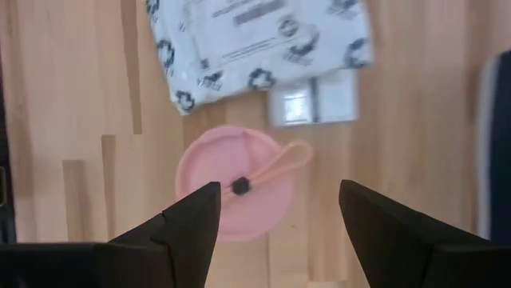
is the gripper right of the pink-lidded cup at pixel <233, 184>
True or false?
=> true
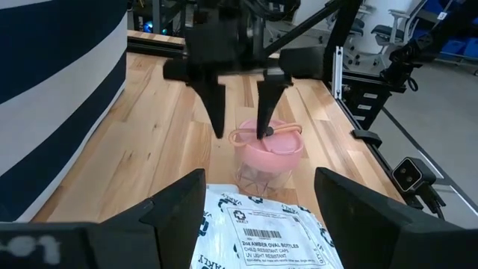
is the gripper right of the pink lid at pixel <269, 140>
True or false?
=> false
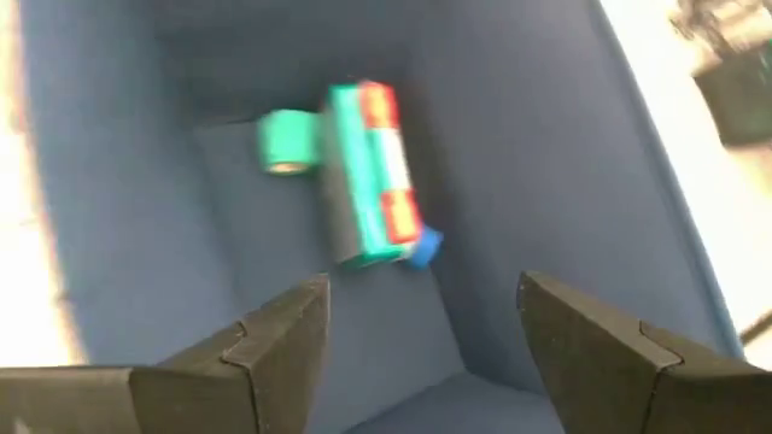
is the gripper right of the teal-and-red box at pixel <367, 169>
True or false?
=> true
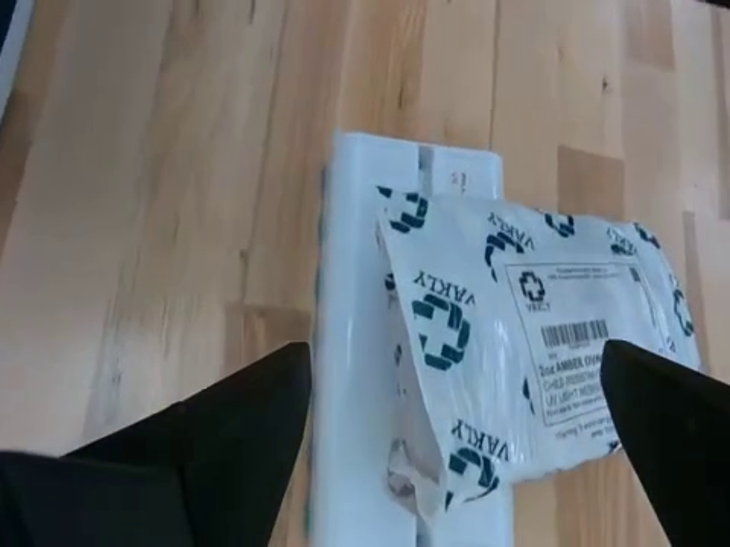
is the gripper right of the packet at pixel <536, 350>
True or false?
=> false
